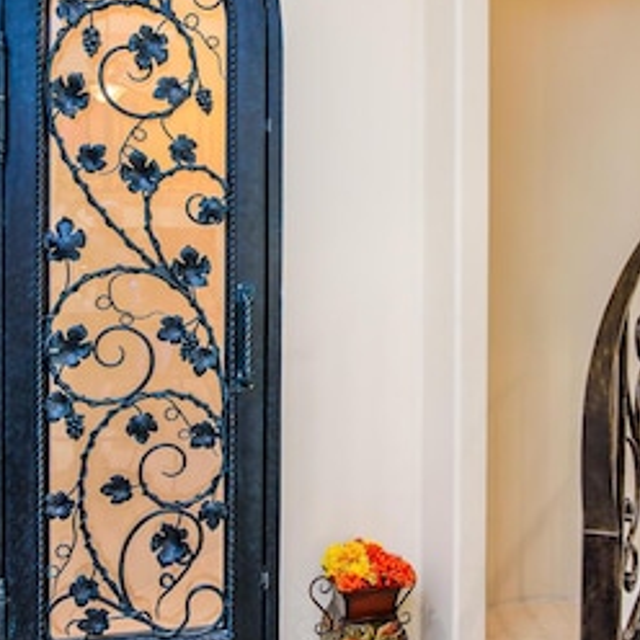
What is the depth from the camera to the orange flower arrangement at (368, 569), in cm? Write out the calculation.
Edge pixels: (321, 573), (413, 566)
Actual size across the line of sight ≈ 26.8 cm
Size in the image = √((413 − 321)² + (573 − 566)²) = 92 px
Focal length ≈ 870 px
Depth = focal length × actual size / size in the image = 870 × 26.8 / 92 = 253.4 cm
